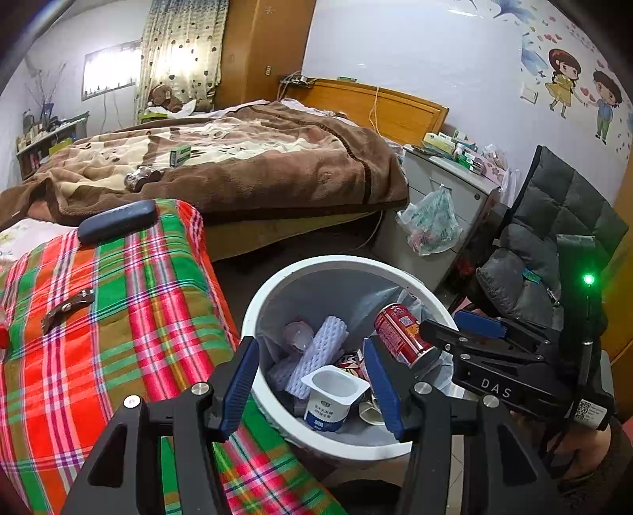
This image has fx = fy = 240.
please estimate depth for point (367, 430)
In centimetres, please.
Around 24.3 centimetres.
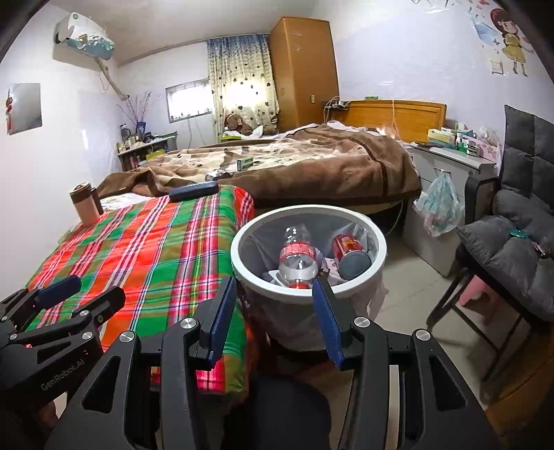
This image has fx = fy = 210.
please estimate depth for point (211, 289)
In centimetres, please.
Around 24.7 centimetres.
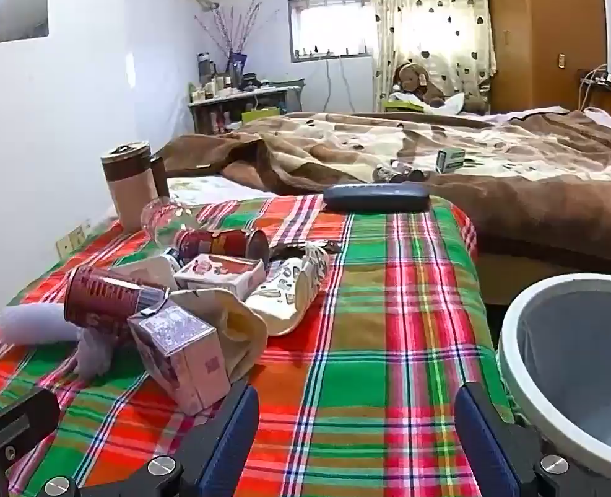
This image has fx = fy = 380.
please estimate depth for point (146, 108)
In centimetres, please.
Around 197.8 centimetres.
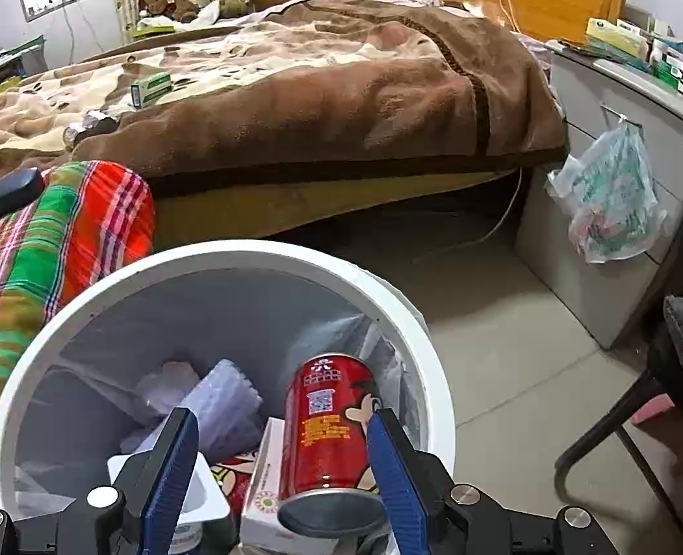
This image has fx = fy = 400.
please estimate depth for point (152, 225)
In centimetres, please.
Around 50.2 centimetres.
